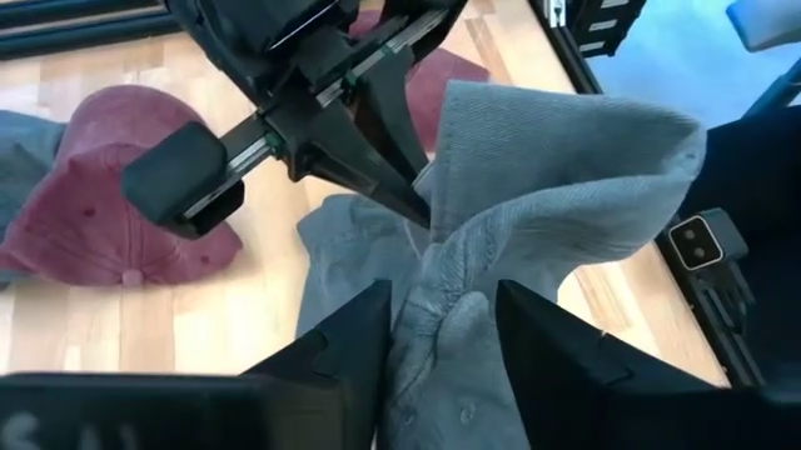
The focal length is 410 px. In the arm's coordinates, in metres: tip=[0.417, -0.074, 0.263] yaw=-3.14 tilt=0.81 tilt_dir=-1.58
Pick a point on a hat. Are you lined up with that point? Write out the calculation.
Hat: at (81, 239)
Going straight down, the gripper lands at: (441, 298)
Error right in the picture ≈ -0.284 m
Error up in the picture ≈ 0.112 m
Picture right, in the arm's axes = (cos(yaw), sin(yaw)) = (cos(-3.14), sin(-3.14)) = (-1.000, -0.002)
Picture up, in the arm's axes = (-sin(yaw), cos(yaw)) = (0.002, -1.000)
Move = error right × picture right + error up × picture up = -0.284 × (-1.000, -0.002) + 0.112 × (0.002, -1.000) = (0.284, -0.111) m
Target = tip + move = (0.417, -0.074) + (0.284, -0.111) = (0.701, -0.185) m
Length of the move = √(0.284² + (-0.111)²) = 0.305 m
Lined up (within 0.02 m)? 0.305 ≥ 0.02, so no
